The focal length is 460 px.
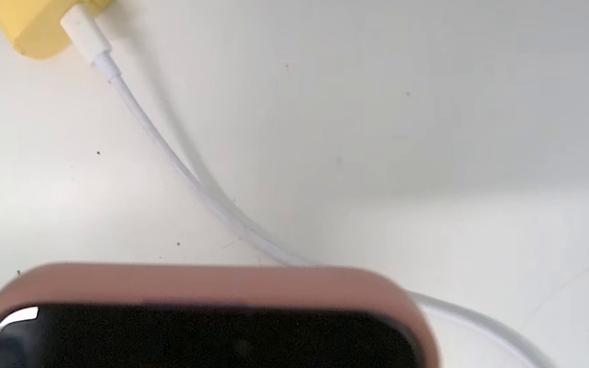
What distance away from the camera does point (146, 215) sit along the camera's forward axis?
17.0 cm

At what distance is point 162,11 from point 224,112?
4.0 cm

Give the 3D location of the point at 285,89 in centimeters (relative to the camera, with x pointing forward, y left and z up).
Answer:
(16.8, 0.5, 3.1)

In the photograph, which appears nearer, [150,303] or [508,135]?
[150,303]

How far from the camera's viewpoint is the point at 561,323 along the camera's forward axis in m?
0.17

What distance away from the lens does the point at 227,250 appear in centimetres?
17.2

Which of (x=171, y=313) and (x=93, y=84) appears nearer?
(x=171, y=313)

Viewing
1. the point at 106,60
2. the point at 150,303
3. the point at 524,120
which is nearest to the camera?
the point at 150,303

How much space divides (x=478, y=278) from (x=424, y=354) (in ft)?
0.36

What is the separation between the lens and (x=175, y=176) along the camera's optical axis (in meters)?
0.17

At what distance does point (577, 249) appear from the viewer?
0.17 meters

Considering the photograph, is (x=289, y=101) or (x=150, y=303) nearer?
(x=150, y=303)

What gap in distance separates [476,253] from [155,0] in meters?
0.14

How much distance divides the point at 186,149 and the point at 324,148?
5.0cm

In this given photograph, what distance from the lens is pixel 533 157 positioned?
0.562 feet

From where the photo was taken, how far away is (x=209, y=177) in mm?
169

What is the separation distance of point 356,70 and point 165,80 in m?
0.07

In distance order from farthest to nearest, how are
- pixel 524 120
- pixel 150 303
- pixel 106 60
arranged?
pixel 524 120 > pixel 106 60 > pixel 150 303

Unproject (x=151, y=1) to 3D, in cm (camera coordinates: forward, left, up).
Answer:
(16.5, 5.3, 6.1)

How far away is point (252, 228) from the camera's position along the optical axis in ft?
0.56

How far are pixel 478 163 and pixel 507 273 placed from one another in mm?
37

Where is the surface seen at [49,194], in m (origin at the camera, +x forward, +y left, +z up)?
(0.168, 0.099, -0.004)

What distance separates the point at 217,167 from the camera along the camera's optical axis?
169mm
